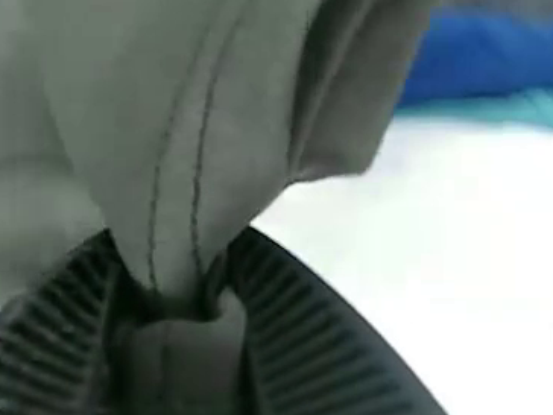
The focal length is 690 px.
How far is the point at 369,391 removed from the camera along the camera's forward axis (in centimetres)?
9.1

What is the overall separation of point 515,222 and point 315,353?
14.5cm

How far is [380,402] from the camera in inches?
3.52

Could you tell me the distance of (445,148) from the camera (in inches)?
8.67

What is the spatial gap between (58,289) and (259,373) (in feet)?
0.111

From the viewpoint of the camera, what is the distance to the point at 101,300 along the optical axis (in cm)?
10.6

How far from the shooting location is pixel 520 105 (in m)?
0.240

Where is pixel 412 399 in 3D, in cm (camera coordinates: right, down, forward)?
(1.7, 2.3, 9.0)

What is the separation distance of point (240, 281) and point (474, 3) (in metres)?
0.171

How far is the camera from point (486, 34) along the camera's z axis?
24.0 centimetres

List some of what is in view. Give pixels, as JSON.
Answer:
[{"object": "white shirt", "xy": [477, 272]}, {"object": "olive shirt", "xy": [205, 46]}]

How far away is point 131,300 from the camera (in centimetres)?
11.4

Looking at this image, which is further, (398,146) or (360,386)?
(398,146)

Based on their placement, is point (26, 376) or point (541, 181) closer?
point (26, 376)

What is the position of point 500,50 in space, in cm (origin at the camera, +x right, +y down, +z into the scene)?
(7.8, -5.4, 24.2)

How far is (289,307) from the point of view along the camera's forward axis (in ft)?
0.348

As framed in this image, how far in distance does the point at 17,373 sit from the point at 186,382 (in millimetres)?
24
